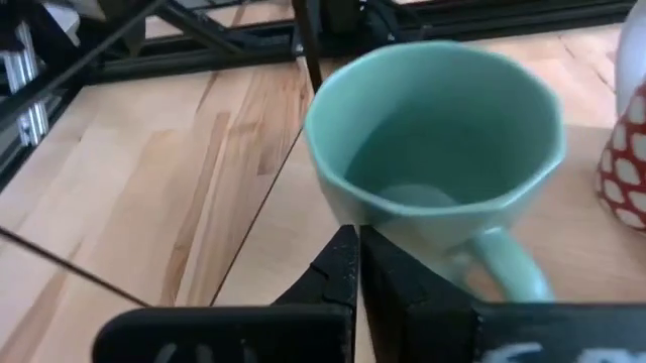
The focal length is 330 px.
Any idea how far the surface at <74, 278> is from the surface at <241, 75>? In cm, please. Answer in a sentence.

That's roughly 27.4 cm.

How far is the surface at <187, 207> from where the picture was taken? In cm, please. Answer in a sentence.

Its depth is about 28.9 cm.

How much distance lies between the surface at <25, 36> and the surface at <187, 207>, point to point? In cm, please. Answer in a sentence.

That's roughly 30.5 cm.

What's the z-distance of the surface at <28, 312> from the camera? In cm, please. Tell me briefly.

Around 24.7 cm.

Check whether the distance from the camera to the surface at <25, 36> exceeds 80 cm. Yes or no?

No

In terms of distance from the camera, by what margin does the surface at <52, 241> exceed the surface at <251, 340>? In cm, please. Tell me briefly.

Just about 24.9 cm.

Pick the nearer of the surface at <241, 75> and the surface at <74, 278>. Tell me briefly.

The surface at <74, 278>, by the look of it.

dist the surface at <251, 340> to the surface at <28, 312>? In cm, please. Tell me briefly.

Best guess: 31.6 cm.

